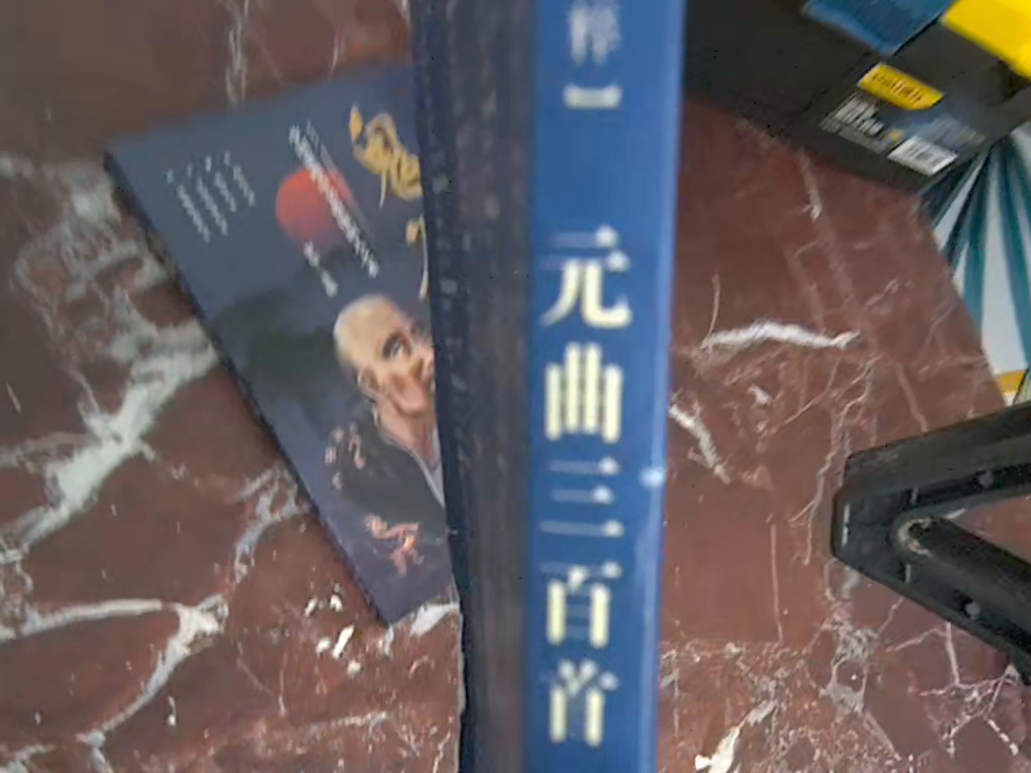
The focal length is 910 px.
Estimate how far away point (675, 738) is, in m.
0.431
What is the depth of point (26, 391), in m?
0.331
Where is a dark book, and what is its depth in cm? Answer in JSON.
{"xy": [269, 192], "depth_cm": 38.5}
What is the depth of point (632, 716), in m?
0.065
